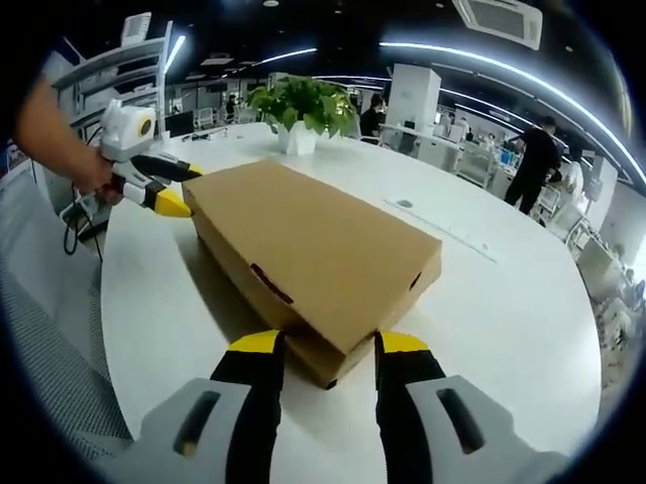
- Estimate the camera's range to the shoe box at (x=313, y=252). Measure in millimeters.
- Estimated at 144 millimeters.
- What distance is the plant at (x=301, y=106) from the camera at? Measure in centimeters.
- That's 57.7 centimeters.
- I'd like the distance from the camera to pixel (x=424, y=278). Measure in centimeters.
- Maybe 14.9 centimeters.
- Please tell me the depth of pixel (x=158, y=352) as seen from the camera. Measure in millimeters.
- I'd say 143 millimeters.
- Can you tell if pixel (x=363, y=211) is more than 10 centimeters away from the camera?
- yep
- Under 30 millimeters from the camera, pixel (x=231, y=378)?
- nope
